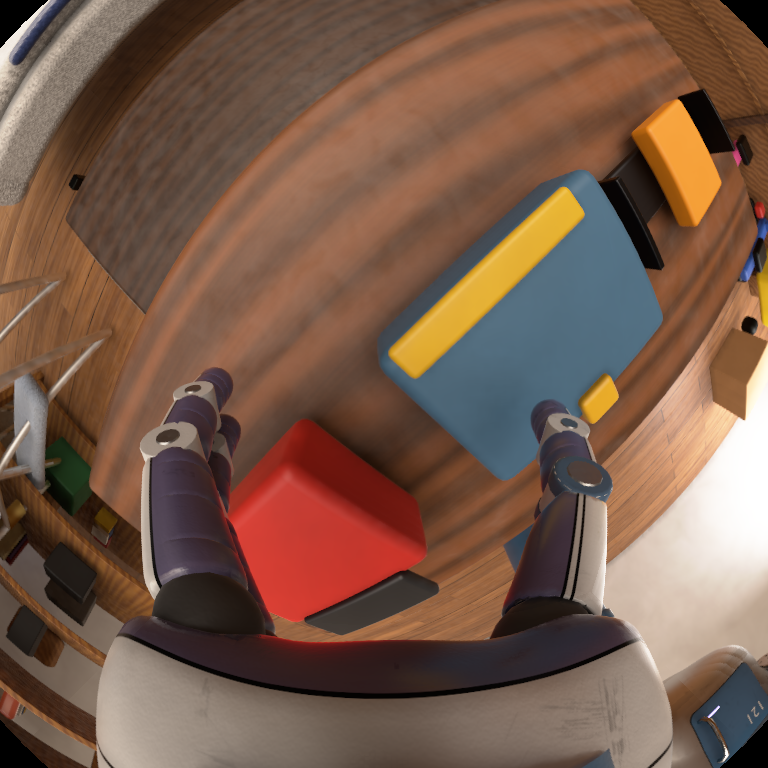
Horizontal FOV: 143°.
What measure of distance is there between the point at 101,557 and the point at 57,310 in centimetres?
120.3

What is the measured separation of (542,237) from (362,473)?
0.192 metres

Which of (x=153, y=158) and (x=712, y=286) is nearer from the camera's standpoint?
(x=712, y=286)

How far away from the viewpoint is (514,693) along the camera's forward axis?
0.69 inches

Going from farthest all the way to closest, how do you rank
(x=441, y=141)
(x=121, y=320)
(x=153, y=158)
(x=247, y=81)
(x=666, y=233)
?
(x=121, y=320)
(x=153, y=158)
(x=247, y=81)
(x=666, y=233)
(x=441, y=141)

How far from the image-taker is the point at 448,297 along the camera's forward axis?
0.471 ft

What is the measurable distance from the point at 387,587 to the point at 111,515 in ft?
6.970

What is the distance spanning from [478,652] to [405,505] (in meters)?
0.211

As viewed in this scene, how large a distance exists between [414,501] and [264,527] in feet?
0.410

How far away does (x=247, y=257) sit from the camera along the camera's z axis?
0.622 feet

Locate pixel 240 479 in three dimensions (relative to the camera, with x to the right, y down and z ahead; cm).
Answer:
(-13.5, 9.0, 25.8)

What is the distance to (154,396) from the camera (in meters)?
0.223

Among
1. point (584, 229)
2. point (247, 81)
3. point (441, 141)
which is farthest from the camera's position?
point (247, 81)

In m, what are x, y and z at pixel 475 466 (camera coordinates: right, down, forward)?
(0.083, 0.075, 0.265)

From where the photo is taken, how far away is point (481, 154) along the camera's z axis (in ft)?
0.557

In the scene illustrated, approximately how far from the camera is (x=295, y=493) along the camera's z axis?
16.7 cm

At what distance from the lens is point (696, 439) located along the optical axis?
1.418m

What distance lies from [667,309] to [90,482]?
0.719 meters

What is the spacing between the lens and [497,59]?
133 mm

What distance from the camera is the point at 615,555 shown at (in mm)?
1814

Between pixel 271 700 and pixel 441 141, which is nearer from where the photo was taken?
pixel 271 700

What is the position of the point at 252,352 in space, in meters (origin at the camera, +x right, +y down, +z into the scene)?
(-0.099, -0.024, 0.215)

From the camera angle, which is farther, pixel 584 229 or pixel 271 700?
pixel 584 229
